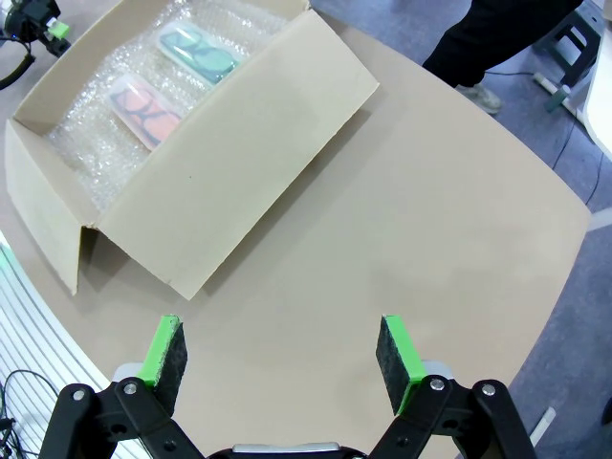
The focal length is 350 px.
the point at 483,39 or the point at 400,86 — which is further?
the point at 483,39

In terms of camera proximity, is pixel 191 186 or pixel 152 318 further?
pixel 152 318

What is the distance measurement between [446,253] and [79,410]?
1.280ft

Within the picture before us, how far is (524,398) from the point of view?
1149mm

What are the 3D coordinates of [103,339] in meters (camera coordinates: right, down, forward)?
(-0.260, 0.134, 0.378)

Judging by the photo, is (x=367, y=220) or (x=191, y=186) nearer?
(x=191, y=186)

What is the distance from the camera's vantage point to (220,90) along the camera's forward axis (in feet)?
1.077

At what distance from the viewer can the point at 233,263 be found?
1.284 feet

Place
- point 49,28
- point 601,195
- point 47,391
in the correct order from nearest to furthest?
point 49,28 → point 47,391 → point 601,195

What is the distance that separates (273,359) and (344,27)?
47.0 cm

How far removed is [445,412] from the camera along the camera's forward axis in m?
0.089

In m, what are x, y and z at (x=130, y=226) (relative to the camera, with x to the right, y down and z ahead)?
(-0.177, -0.010, 0.317)

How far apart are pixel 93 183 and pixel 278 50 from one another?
29.9 cm

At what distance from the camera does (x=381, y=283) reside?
1.258 ft

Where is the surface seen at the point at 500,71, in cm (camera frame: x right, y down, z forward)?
(100.9, -85.5, 145.6)

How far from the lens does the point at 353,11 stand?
4.956 feet

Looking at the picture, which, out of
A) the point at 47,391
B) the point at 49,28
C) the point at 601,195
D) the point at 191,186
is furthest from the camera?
the point at 601,195

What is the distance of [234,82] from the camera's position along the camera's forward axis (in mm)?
332

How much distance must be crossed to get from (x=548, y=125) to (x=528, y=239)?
1.487 metres

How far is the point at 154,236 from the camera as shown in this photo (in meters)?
0.329

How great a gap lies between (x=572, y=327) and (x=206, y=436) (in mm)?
1583

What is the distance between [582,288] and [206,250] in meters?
1.665

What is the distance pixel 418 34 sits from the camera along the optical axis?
148.1 centimetres
